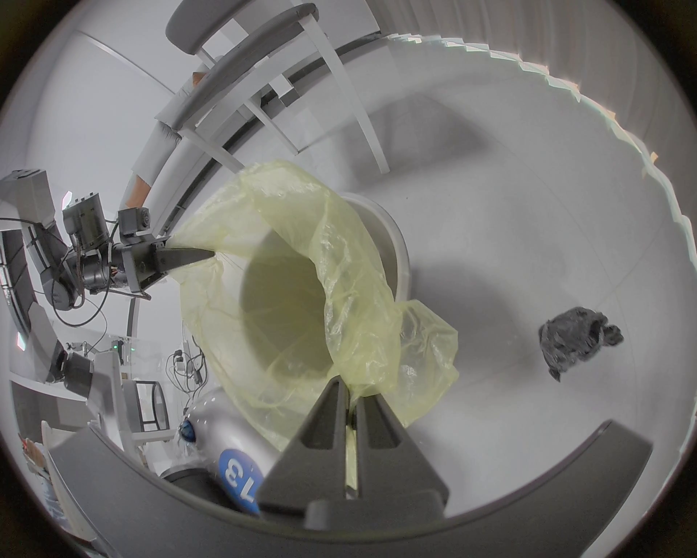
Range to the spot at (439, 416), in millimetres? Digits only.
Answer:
290
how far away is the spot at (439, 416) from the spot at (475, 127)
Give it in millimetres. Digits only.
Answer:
750
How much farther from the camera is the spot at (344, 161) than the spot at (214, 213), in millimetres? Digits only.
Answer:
427
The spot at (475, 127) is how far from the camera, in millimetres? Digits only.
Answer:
394
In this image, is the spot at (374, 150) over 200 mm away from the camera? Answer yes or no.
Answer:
Yes
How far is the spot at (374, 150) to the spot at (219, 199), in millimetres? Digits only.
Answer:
411
